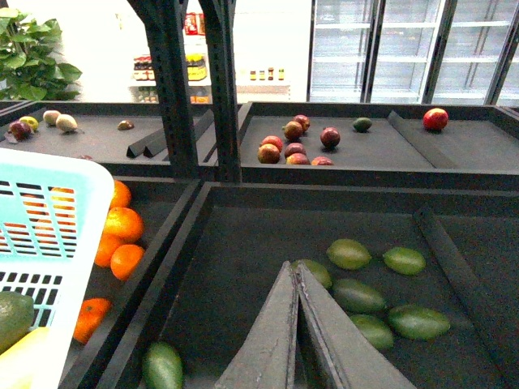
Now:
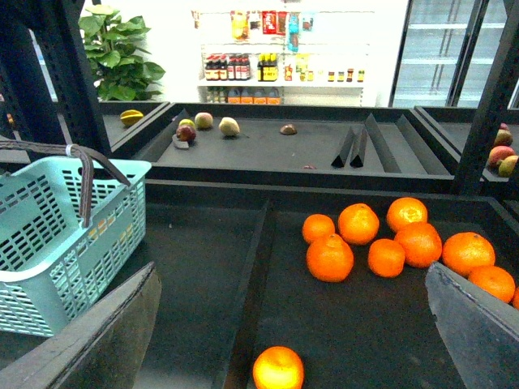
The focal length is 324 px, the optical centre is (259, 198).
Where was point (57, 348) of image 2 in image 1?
on the gripper
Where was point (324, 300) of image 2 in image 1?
hidden
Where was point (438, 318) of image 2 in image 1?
on the gripper
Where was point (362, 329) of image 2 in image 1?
hidden
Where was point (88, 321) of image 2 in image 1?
on the gripper
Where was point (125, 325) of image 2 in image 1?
on the gripper
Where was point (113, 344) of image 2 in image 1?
on the gripper
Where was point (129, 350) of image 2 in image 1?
on the gripper
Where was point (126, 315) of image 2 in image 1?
on the gripper
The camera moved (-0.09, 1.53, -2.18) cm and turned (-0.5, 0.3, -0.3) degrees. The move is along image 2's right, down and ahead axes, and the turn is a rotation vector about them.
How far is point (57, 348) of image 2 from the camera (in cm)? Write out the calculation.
Match in image 1: it moves with the camera, so can't triangulate
Depth by eye ≈ 6.5 cm
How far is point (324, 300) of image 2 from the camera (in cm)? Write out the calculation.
Match in image 1: hidden, so can't triangulate
Depth by eye ≈ 63.4 cm
